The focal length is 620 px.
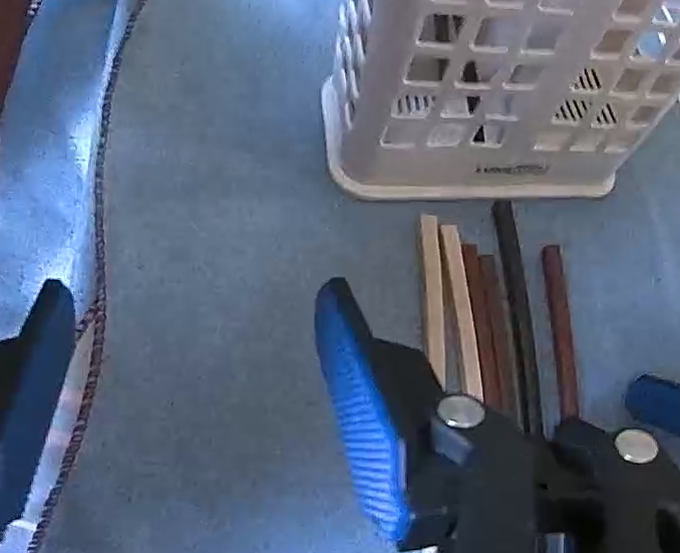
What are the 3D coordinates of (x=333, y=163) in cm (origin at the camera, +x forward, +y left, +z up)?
(24.2, 0.2, 4.5)

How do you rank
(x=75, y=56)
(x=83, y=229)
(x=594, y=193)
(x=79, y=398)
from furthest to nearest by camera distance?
(x=594, y=193)
(x=75, y=56)
(x=83, y=229)
(x=79, y=398)

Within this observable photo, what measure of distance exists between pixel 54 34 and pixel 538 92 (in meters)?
0.20

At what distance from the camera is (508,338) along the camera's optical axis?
0.23 m

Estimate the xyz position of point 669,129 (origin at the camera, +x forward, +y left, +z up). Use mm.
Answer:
(279, -174, 63)

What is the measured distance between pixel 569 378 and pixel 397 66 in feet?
0.43

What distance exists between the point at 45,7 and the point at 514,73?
195 mm

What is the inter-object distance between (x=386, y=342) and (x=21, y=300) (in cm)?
15.1

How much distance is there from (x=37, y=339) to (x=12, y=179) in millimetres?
147

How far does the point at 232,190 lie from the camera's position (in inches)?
8.86

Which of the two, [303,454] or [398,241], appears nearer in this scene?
[303,454]

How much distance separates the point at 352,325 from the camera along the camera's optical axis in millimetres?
106

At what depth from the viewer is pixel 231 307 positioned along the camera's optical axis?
208mm

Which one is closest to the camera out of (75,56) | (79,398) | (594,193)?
(79,398)

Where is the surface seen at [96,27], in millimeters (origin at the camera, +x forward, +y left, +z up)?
(238, 105, 108)

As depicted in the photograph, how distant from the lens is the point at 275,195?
0.755 ft

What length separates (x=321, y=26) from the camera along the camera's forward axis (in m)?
0.27

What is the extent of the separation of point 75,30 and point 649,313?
0.913ft

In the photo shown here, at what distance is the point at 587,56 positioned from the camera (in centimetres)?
18.0

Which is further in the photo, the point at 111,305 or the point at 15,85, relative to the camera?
the point at 15,85

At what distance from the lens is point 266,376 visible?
0.663 ft

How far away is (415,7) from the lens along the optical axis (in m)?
0.16

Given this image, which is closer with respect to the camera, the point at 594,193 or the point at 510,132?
the point at 510,132
